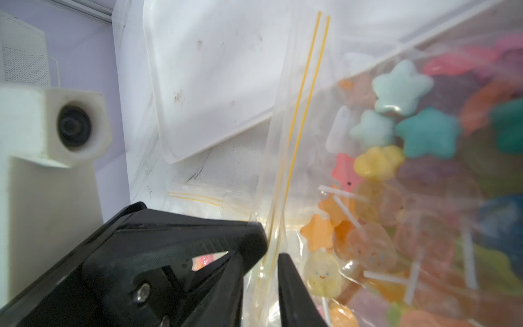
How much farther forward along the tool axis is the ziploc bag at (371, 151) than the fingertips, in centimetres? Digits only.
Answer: 3.0
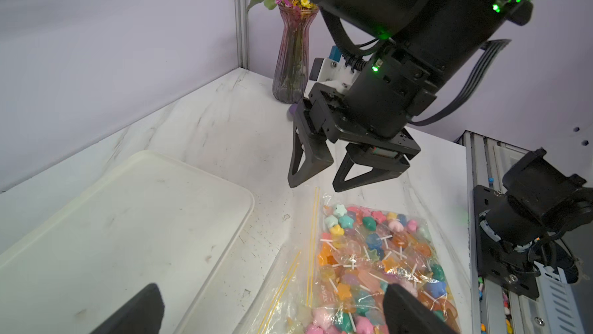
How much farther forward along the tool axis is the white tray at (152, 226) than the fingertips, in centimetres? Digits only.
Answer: 21.4
